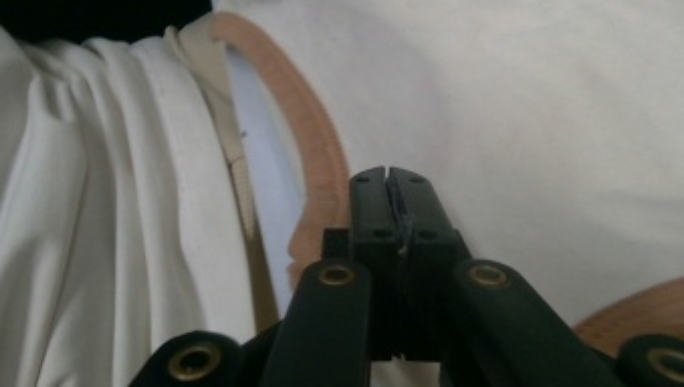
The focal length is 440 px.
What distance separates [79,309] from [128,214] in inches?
1.71

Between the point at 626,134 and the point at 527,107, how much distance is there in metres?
0.029

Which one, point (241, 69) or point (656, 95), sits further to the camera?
point (241, 69)

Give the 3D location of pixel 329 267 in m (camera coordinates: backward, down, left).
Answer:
(-0.073, 0.012, 0.002)

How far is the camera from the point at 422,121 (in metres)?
0.143

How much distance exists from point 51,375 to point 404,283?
12.1cm

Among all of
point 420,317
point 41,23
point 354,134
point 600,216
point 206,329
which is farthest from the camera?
point 41,23

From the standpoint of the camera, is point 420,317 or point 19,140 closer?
point 420,317

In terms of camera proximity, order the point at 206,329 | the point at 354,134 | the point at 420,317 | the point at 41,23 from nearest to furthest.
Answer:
the point at 420,317
the point at 354,134
the point at 206,329
the point at 41,23

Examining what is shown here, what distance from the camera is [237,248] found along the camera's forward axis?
7.08 inches

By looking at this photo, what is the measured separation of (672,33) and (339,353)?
15.8 centimetres

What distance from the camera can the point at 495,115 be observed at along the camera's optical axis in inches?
5.49

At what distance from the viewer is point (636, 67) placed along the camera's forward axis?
0.454 feet

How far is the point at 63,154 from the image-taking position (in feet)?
0.573

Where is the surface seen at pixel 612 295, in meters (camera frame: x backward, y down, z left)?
(-0.108, 0.025, -0.067)

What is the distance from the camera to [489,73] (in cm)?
14.8

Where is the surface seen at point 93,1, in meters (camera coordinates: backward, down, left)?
(-0.302, -0.135, 0.174)

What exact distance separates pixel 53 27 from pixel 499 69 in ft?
0.923

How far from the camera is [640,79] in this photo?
136 millimetres

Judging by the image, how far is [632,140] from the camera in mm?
128

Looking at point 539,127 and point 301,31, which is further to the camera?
point 301,31

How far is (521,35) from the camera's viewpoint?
0.153 metres

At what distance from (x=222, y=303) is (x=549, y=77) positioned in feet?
0.468
